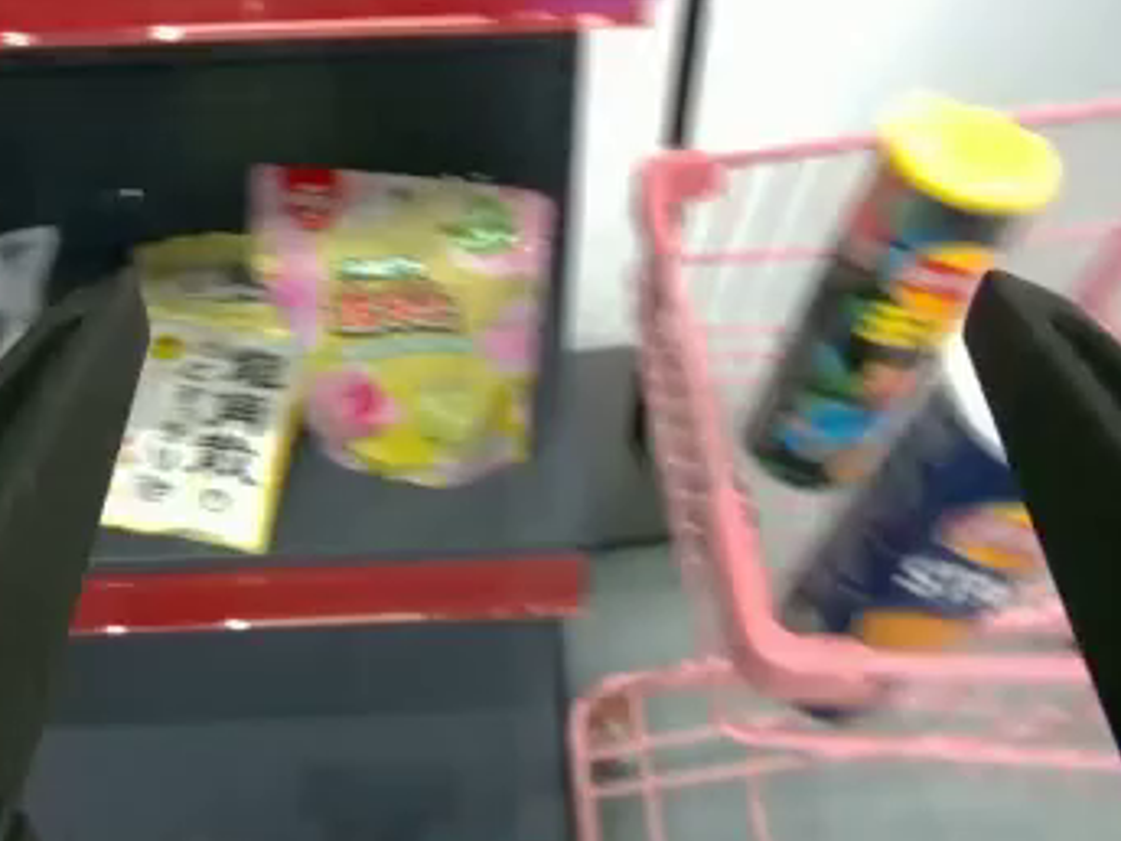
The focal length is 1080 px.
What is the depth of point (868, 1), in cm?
219.2
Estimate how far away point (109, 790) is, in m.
0.988
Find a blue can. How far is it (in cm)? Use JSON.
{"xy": [923, 559], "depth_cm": 39.0}
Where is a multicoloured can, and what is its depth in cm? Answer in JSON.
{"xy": [969, 171], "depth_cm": 45.0}
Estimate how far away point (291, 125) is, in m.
0.780
